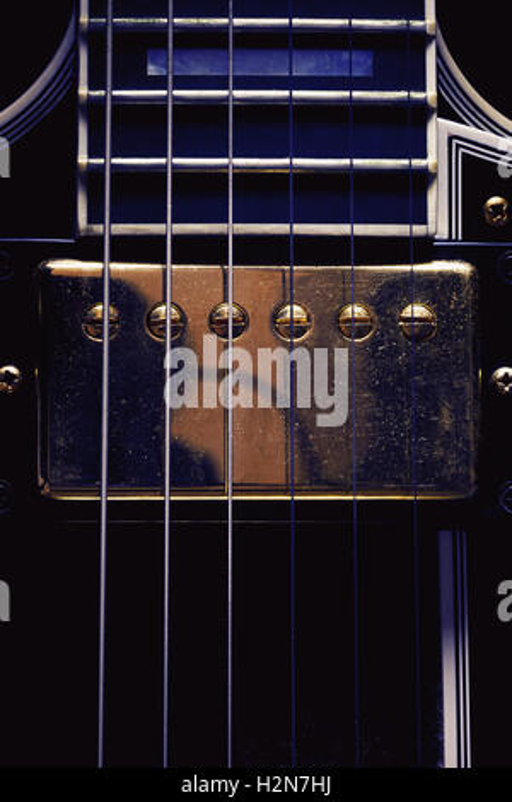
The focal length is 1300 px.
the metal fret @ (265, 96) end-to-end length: 2.2 in
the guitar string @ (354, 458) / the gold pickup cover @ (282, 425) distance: 0.5 in
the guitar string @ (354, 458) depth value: 8.2 in
